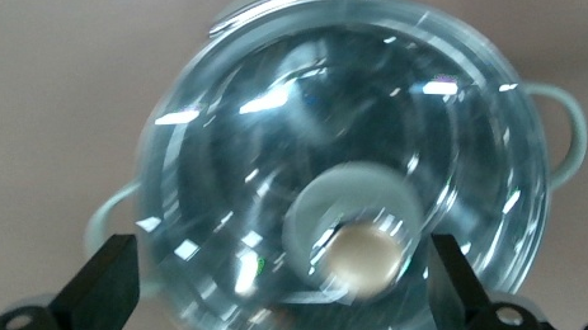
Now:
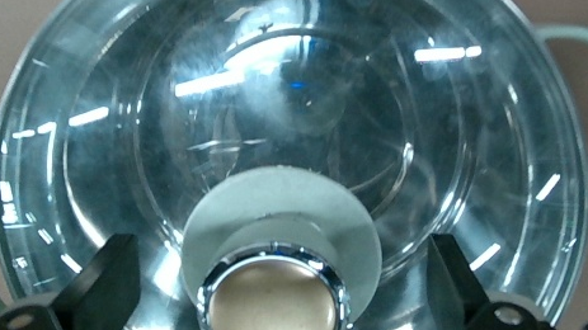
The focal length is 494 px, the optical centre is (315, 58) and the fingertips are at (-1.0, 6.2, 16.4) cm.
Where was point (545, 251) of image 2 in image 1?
[515, 235]
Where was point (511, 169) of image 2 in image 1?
[492, 177]
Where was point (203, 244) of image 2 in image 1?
[306, 214]
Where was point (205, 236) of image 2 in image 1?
[310, 210]
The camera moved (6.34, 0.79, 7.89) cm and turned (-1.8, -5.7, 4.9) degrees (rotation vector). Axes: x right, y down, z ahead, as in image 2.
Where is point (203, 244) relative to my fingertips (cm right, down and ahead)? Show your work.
Match in image 1: (306, 214)
Lens distortion: small
Corrected for the turn = (306, 214) rotated by (1.8, 5.7, -4.9) degrees = (368, 196)
Shift in x = 368 − 203 = 165 px
Pixels from centre = 368 − 315 = 53 px
Depth = (focal length × move right − pixels from centre × move ahead) / shift = (494 × 6.34 − 53 × 7.89) / 165 = (3131.96 − 418.17) / 165 = 2713.79 / 165 = 16.4 cm
Right of the camera = (x − centre x) × depth / focal length = (203 − 315) × 16.4 / 494 = -3.7 cm
Down from the camera = (y − centre y) × depth / focal length = (244 − 58) × 16.4 / 494 = 6.2 cm
Offset = (right, down, depth) − fingertips = (-3.7, 6.2, 16.4) − (-1.0, 6.2, 16.4) = (-2.7, 0.0, 0.0) cm
Between the fingers? maybe
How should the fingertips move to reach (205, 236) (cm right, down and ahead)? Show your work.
Match in image 1: (310, 210)
Lens distortion: small
Corrected for the turn = (310, 210) rotated by (1.8, 5.7, -4.9) degrees = (371, 192)
Shift in x = 371 − 205 = 166 px
Pixels from centre = 371 − 315 = 56 px
Depth = (focal length × move right − pixels from centre × move ahead) / shift = (494 × 6.34 − 56 × 7.89) / 166 = (3131.96 − 441.84) / 166 = 2690.12 / 166 = 16.2 cm
Right of the camera = (x − centre x) × depth / focal length = (205 − 315) × 16.2 / 494 = -3.6 cm
Down from the camera = (y − centre y) × depth / focal length = (236 − 58) × 16.2 / 494 = 5.8 cm
Offset = (right, down, depth) − fingertips = (-3.6, 5.8, 16.2) − (-1.0, 6.2, 16.4) = (-2.6, -0.4, -0.2) cm
Between the fingers? maybe
